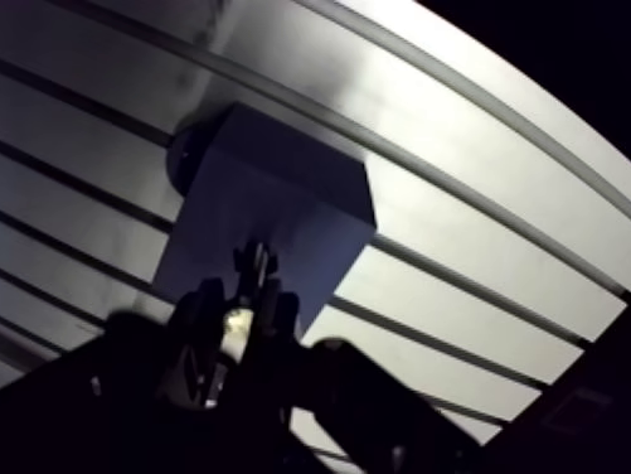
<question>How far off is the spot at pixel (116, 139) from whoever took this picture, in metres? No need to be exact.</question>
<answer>0.25 m.</answer>
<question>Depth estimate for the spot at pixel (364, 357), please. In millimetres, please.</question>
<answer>123 mm.</answer>
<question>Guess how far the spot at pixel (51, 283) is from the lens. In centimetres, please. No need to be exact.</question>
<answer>30 cm.</answer>
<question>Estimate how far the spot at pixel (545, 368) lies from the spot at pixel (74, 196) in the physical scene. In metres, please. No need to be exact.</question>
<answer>0.35 m.</answer>
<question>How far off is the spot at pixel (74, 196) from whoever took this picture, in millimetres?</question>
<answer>265 mm.</answer>
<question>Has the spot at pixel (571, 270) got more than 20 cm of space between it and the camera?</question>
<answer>Yes.</answer>
